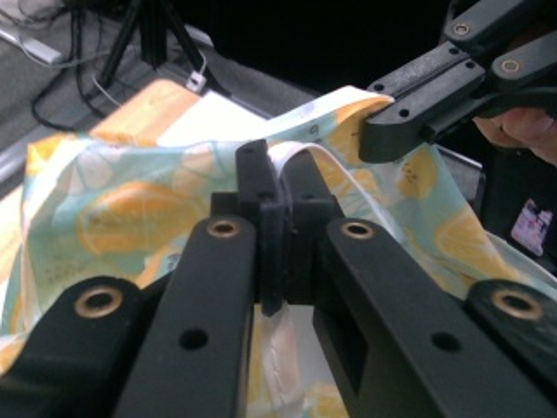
**Question:** Which is closer: the spot at pixel column 16, row 185, the spot at pixel column 126, row 72?
**Answer:** spot at pixel column 16, row 185

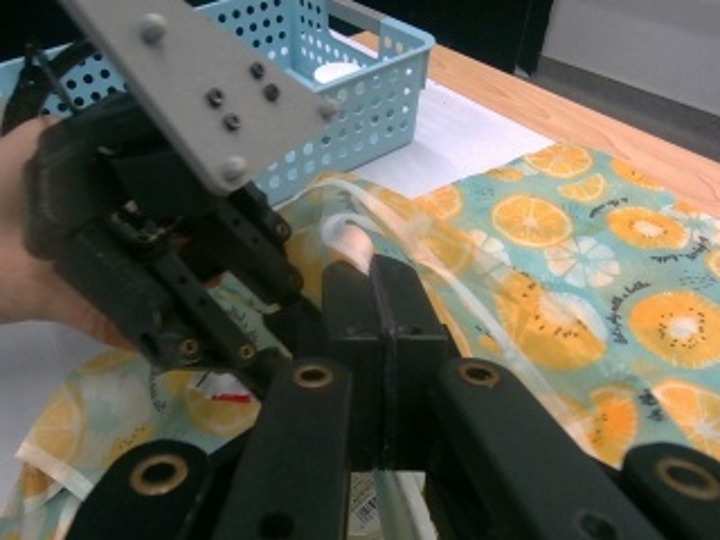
**Question:** Which is closer: the spot at pixel column 471, row 95, the spot at pixel column 595, row 93?
**Answer:** spot at pixel column 471, row 95

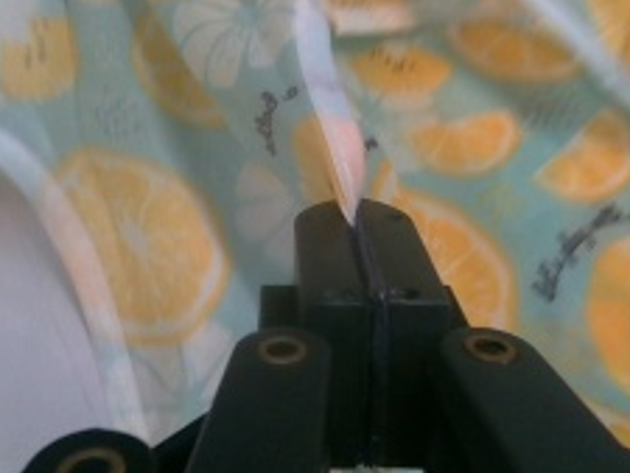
**Question:** Which is closer: the spot at pixel column 194, row 396, the spot at pixel column 429, row 110?
**Answer:** spot at pixel column 194, row 396

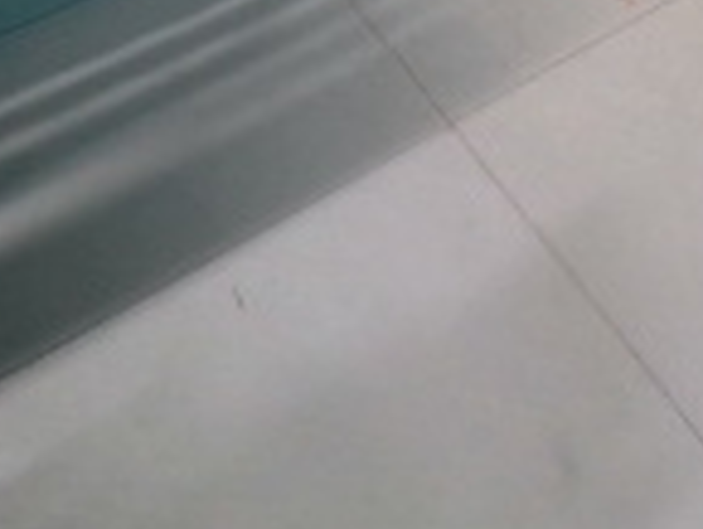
**Question:** Which is closer: the spot at pixel column 278, row 400, the spot at pixel column 298, row 36?
**Answer:** spot at pixel column 278, row 400

